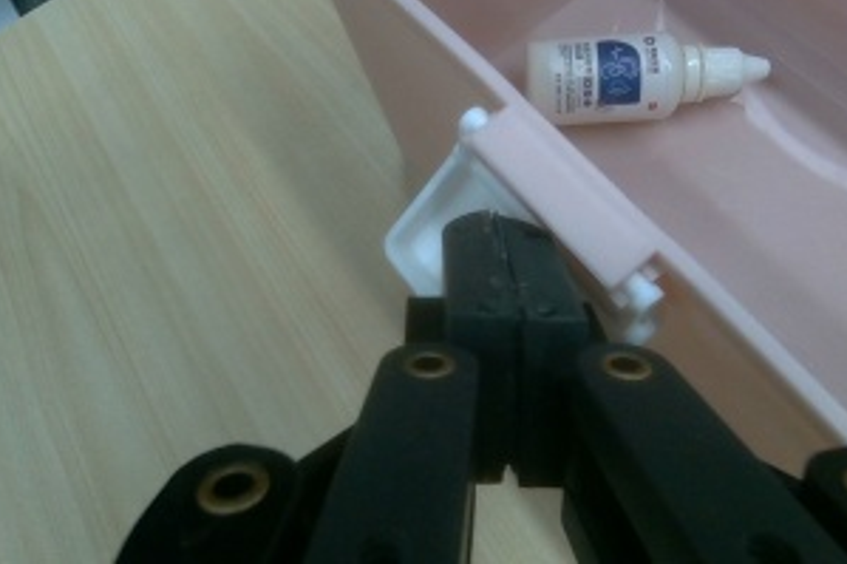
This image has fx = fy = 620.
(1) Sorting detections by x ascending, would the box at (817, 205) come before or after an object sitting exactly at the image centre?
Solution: After
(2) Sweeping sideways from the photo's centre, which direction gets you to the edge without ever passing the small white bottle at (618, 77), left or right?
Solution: Left
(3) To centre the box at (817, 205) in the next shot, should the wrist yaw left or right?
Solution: Right
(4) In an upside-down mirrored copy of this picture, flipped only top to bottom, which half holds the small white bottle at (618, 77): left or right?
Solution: Right
